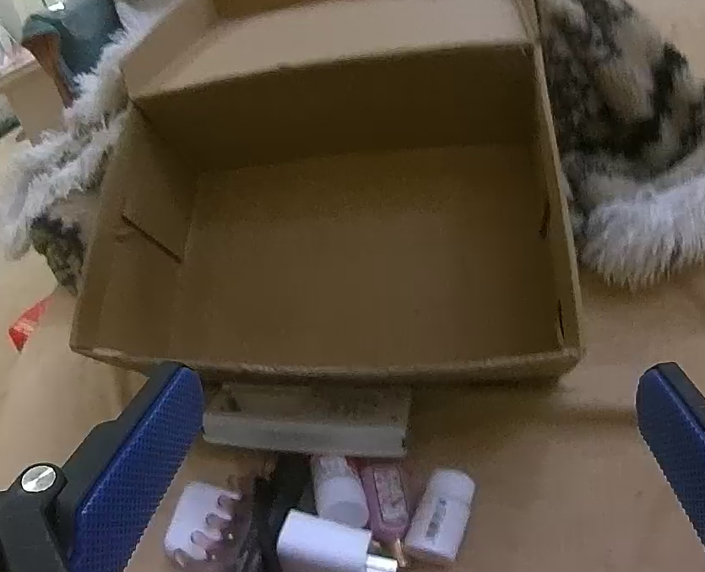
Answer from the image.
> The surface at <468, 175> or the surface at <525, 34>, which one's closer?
Pretty sure it's the surface at <525, 34>.
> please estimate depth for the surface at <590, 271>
About 33.0 cm from the camera.
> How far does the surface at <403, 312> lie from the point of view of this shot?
33.6 cm.
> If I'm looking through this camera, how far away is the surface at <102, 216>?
Around 30.9 cm.
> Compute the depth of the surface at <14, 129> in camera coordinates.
Depth: 237.2 cm.
